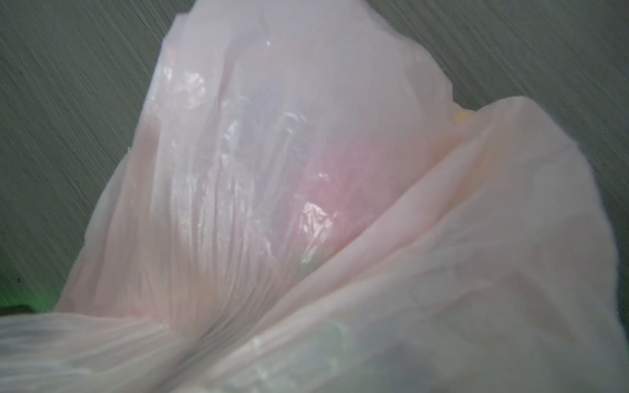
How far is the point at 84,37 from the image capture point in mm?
214

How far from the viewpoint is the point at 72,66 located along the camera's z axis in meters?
0.212
